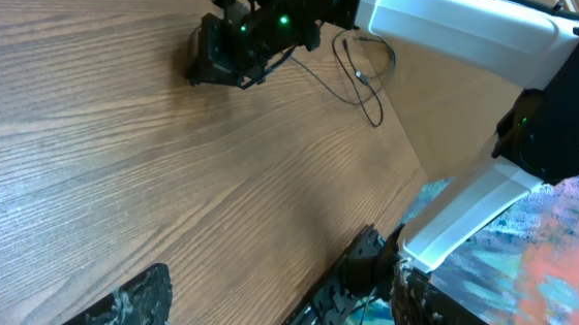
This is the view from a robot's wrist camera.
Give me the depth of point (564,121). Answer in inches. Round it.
11 inches
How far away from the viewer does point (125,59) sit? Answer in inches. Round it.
17 inches
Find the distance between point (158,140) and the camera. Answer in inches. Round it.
17 inches
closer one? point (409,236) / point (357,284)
point (409,236)
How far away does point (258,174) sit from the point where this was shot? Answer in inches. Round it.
21 inches
